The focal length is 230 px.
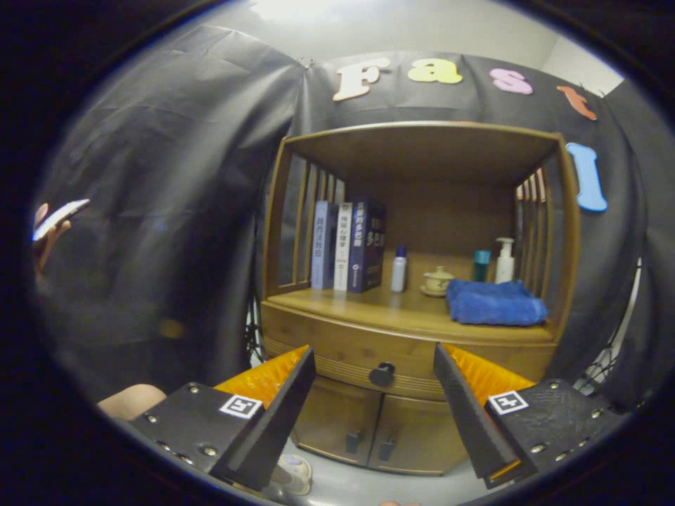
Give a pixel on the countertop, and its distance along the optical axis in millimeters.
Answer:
[371,309], 430 millimeters

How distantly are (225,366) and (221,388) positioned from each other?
862 millimetres

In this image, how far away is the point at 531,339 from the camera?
23.5cm

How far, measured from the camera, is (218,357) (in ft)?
2.316

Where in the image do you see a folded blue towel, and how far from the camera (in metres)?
(494,303), 0.307 metres

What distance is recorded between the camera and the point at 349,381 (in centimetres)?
35.4

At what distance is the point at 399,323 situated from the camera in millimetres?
349

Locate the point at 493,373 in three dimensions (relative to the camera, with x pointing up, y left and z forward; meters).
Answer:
(-0.070, -0.075, 0.079)

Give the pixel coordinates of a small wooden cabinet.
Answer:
[413,309]

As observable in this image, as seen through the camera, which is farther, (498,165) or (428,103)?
(428,103)

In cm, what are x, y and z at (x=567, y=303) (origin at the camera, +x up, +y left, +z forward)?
(-8.4, -33.7, 20.4)

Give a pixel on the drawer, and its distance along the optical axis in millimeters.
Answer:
[350,355], 356 millimeters

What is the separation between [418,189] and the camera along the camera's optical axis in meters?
0.661

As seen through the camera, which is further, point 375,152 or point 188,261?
point 188,261

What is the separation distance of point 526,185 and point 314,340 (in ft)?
2.128

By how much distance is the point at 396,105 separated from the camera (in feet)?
2.260

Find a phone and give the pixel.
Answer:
(60, 218)

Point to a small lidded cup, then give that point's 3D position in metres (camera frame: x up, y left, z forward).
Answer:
[438, 281], at (-0.080, -0.247, 0.524)

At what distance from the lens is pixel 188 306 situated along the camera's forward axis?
625 mm

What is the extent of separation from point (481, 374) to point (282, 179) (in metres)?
0.504

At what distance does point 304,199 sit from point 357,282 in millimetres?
270

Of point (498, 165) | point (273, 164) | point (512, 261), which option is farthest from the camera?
point (273, 164)

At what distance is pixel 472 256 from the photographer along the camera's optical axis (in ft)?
1.937
